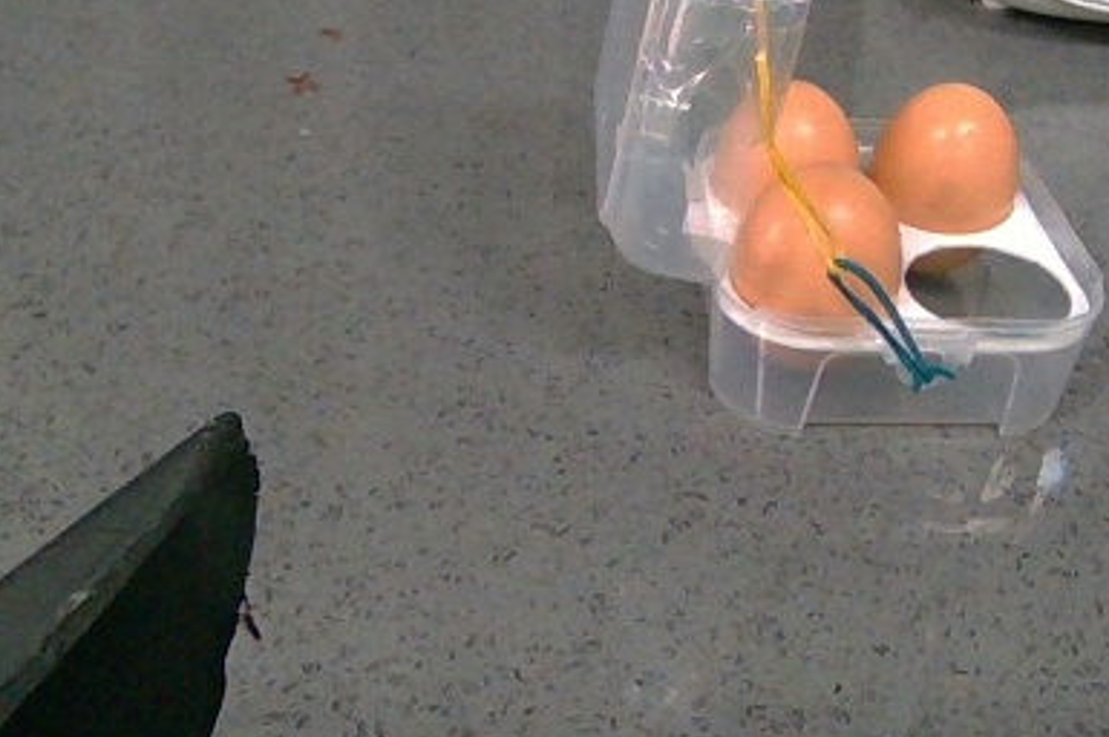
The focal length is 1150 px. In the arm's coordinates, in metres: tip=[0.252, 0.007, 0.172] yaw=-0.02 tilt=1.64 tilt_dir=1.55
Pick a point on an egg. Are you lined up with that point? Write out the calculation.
Egg: at (946, 162)
Going straight down, the gripper lands: below the image
Gap right in the image ≈ 0.082 m
Gap up in the image ≈ 0.204 m
Image right, in the arm's axes = (cos(yaw), sin(yaw)) = (cos(-0.02), sin(-0.02)) = (1.000, -0.020)
Image up, in the arm's axes = (-sin(yaw), cos(yaw)) = (0.020, 1.000)
Move = gap right × image right + gap up × image up = 0.082 × (1.000, -0.020) + 0.204 × (0.020, 1.000) = (0.086, 0.202) m
Goal = tip + move = (0.252, 0.007) + (0.086, 0.202) = (0.338, 0.209) m
Distance to move = √(0.086² + 0.202²) = 0.220 m
Lined up (within 0.02 m)? 0.220 ≥ 0.02, so no
